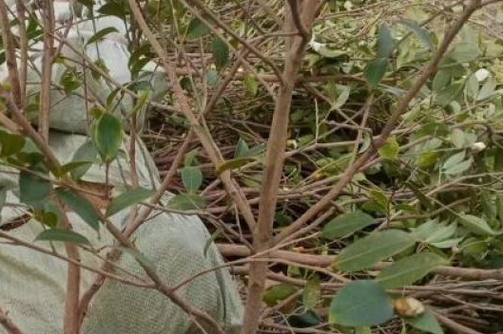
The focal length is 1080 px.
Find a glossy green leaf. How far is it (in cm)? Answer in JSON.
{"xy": [373, 250], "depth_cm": 85.3}
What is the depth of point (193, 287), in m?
1.26
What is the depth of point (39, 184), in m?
0.91
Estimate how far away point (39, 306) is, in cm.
127.8
